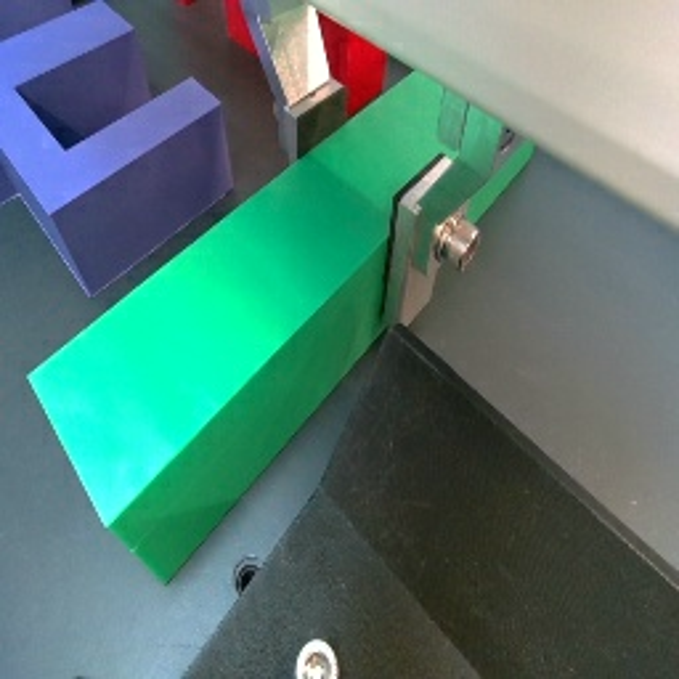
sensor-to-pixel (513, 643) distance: 9.1 cm
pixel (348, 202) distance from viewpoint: 12.8 cm
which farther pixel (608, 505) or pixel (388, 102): pixel (388, 102)
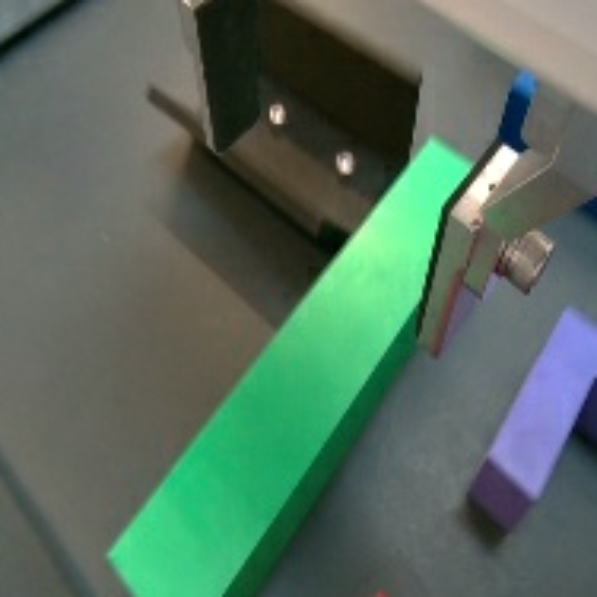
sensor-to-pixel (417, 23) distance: 35.1 cm
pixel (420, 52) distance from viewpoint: 33.7 cm
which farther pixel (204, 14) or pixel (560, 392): pixel (560, 392)
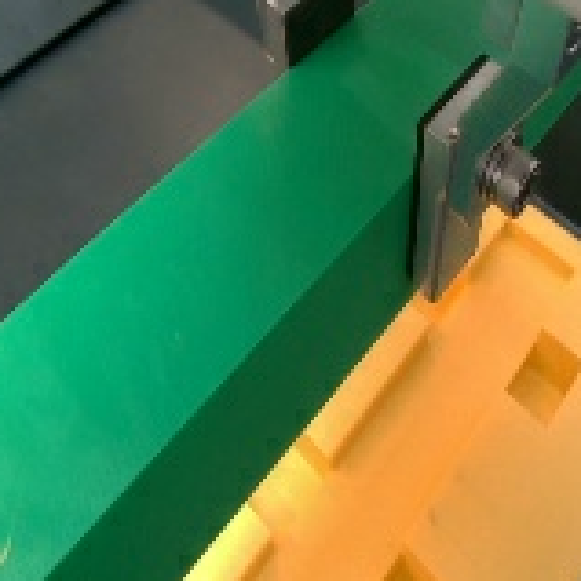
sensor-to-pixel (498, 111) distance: 10.7 cm
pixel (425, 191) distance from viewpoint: 11.2 cm
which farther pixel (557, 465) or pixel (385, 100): pixel (557, 465)
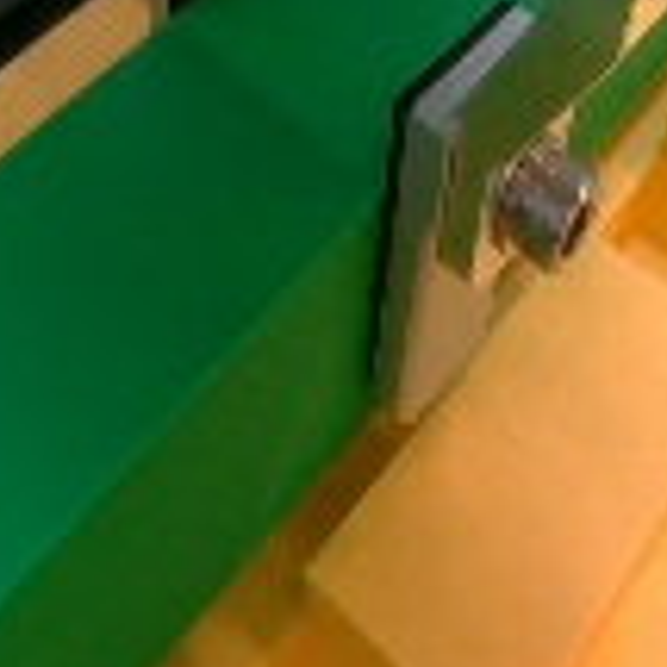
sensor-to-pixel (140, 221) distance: 11.2 cm
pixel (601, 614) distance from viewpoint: 13.3 cm
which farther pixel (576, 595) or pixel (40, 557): pixel (576, 595)
